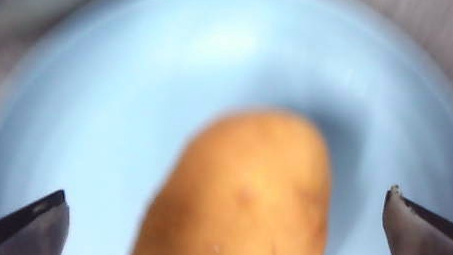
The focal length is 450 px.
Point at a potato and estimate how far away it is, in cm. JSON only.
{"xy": [235, 227], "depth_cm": 13.0}
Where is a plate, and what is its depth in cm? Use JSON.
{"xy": [200, 57], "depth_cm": 19.8}
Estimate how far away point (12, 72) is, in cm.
21.6
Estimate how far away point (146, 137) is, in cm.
19.7
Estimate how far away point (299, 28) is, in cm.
19.0
